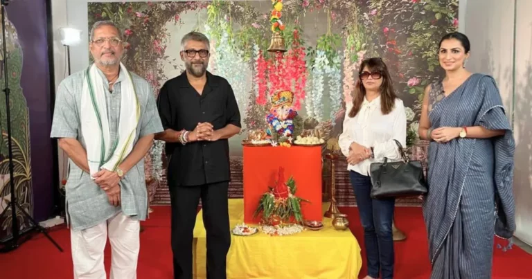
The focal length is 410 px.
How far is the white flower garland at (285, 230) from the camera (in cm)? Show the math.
Edges: (261, 231), (304, 228)
Physical size ~ 35.5 cm
Size in the image = sqrt((304 - 261)**2 + (231 - 228)**2) = 43 px
Distance = focal length * physical size / size in the image = 410 * 35.5 / 43 = 338.5 cm
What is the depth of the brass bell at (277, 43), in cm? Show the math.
Edges: (277, 32), (277, 52)
Physical size ~ 18.1 cm
Size in the image = 52 - 32 = 20 px
Distance = focal length * physical size / size in the image = 410 * 18.1 / 20 = 371.1 cm
